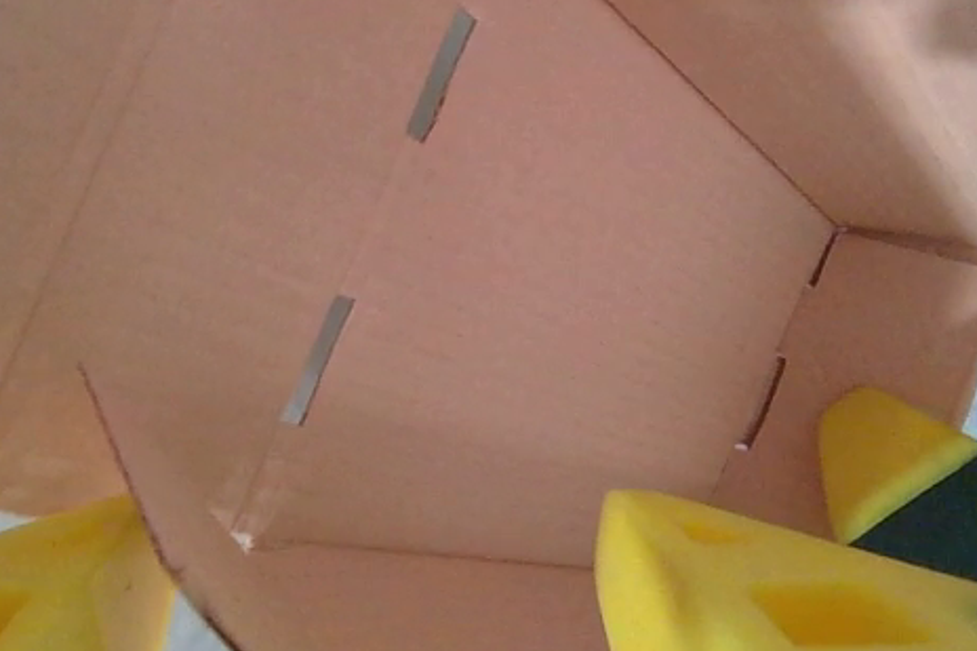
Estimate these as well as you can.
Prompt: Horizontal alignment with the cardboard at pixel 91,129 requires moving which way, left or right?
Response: left

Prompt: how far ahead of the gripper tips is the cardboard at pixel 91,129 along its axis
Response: 0.035 m

